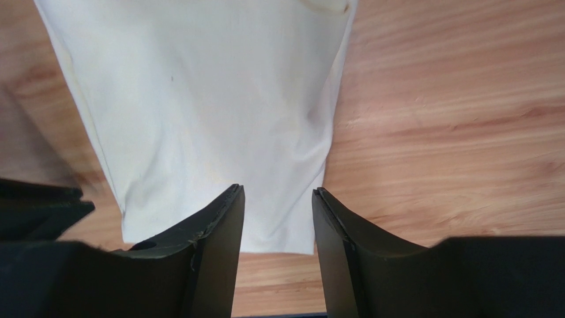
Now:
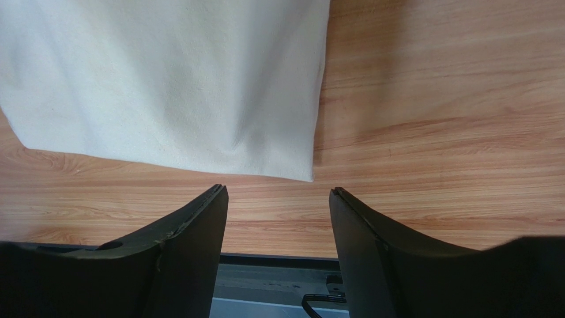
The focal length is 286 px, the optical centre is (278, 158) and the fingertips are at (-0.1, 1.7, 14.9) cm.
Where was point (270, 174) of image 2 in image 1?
[287, 251]
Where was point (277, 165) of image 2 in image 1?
[293, 244]
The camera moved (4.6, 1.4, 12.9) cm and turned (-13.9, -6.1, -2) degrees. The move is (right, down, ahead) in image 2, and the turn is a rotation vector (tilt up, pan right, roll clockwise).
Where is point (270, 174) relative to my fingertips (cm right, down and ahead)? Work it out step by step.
Match in image 1: (287, 251)
Lens distortion: small
With the camera's turn undone = (287, 251) rotated by (13.9, 6.1, 2) degrees = (315, 180)
Shift in x = 315 − 270 = 45 px
Pixels from centre = 315 − 278 = 37 px
Depth = (focal length × move right − pixels from centre × move ahead) ÷ shift = (286 × 4.6 − 37 × 12.9) ÷ 45 = (1315.6 − 477.3) ÷ 45 = 838.3 ÷ 45 = 18.6 cm
Right of the camera = (x − centre x) × depth ÷ focal length = (270 − 278) × 18.6 ÷ 286 = -0.5 cm
Down from the camera = (y − centre y) × depth ÷ focal length = (174 − 158) × 18.6 ÷ 286 = 1.0 cm
From the fingertips = (right, down, depth) − fingertips = (-0.5, 1.0, 18.6) − (-0.1, 1.7, 14.9) = (-0.4, -0.7, 3.7) cm
Between the fingers? no
